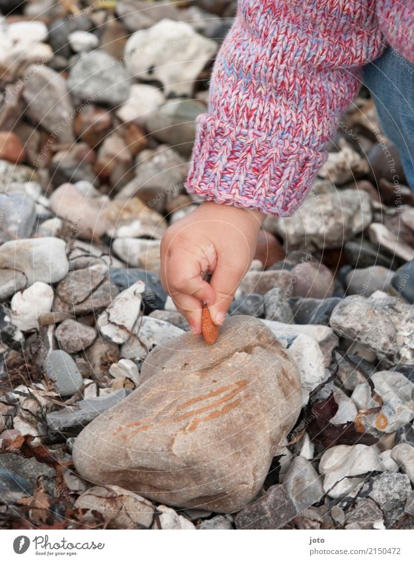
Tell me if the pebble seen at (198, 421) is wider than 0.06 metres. Yes
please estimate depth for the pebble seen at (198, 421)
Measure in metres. 0.64 metres
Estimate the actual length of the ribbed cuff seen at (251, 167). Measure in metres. 0.09 metres
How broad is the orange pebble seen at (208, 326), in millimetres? 12 millimetres
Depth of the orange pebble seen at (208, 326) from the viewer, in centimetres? 69 centimetres
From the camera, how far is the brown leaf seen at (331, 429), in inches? 27 inches
